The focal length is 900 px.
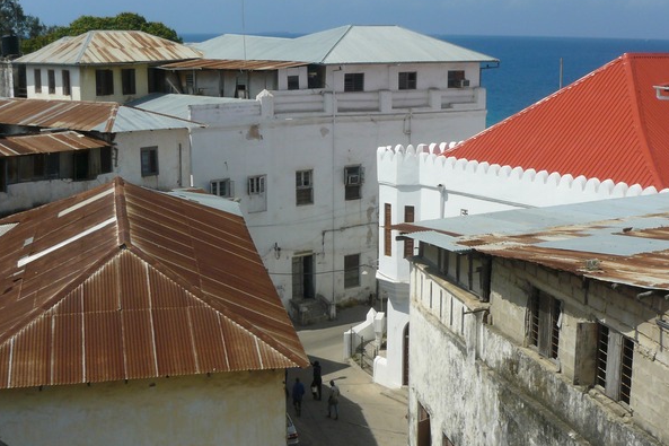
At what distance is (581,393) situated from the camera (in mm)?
12129

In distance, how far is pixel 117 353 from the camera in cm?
1567

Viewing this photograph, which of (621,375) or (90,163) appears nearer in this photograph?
(621,375)

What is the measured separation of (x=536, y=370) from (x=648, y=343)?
117 inches

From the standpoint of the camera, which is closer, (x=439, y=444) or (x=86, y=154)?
(x=439, y=444)

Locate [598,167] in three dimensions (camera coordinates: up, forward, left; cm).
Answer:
(147, 2360, -699)

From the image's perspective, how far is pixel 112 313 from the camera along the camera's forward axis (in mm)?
16567

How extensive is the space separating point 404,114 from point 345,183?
4.33 m

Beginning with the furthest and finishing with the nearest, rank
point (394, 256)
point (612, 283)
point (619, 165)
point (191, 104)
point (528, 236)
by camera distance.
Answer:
1. point (191, 104)
2. point (394, 256)
3. point (619, 165)
4. point (528, 236)
5. point (612, 283)

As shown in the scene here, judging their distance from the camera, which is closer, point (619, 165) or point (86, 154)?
point (619, 165)

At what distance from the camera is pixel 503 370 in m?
14.5

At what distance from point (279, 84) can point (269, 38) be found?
8695 millimetres

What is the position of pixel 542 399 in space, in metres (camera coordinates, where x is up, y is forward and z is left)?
(-2.62, 13.21, -3.09)

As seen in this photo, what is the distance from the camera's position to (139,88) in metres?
45.2

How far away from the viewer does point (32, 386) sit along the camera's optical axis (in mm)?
14966

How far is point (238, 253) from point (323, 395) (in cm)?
1003

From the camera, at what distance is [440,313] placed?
17.6 meters

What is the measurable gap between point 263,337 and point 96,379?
304 cm

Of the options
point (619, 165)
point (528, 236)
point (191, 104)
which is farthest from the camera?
point (191, 104)

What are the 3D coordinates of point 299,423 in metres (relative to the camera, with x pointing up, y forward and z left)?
(-6.35, 28.36, 1.11)

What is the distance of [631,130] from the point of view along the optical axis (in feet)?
78.9

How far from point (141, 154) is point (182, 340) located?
1692 cm

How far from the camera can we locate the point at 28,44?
7002 cm
